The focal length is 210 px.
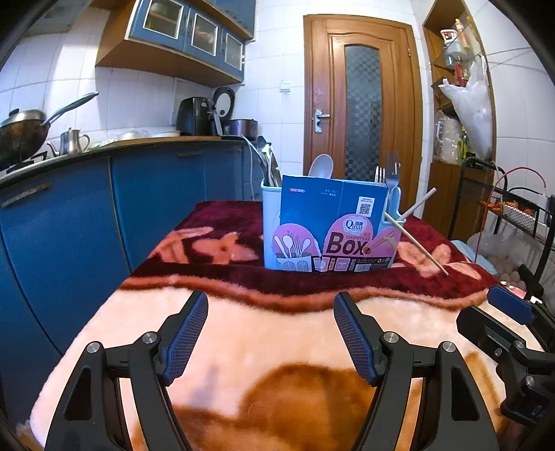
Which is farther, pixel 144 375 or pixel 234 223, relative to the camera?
pixel 234 223

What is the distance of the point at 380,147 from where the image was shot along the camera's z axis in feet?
4.18

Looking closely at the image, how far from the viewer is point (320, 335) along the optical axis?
0.17 meters

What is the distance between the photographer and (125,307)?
0.611ft

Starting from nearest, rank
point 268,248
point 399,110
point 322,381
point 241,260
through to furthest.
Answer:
point 322,381, point 268,248, point 241,260, point 399,110

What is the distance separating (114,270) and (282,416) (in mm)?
666

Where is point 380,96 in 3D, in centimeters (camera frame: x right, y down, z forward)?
(75.3, -98.3, 112.2)

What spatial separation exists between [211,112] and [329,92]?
32.57 inches

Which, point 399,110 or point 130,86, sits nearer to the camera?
point 130,86

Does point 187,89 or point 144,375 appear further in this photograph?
point 187,89

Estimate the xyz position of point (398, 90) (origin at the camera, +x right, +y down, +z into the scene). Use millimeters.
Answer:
(885, -1036, 1048)

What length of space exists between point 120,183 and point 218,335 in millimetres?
591

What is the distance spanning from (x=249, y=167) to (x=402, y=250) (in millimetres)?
1180

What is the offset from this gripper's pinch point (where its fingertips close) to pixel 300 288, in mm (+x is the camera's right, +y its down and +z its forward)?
(31, 22, 99)

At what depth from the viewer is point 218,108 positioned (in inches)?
52.72

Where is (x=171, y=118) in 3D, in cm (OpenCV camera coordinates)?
(-68.6, -80.5, 117.8)

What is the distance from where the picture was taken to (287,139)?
4.869ft

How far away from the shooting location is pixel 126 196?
0.55m

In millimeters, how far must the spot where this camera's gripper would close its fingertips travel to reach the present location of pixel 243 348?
67

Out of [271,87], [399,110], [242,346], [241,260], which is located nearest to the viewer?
[242,346]

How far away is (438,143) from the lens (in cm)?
93.7

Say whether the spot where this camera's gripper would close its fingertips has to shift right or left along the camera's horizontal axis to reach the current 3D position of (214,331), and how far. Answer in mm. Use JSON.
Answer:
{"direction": "left", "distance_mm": 52}

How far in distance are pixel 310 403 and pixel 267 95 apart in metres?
1.75

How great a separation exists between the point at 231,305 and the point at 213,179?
35.60 inches

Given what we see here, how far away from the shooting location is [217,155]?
98.4 cm

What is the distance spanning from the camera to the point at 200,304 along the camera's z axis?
0.10m

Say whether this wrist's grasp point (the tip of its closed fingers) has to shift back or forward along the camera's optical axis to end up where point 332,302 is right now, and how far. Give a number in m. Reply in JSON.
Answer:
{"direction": "forward", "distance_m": 0.078}
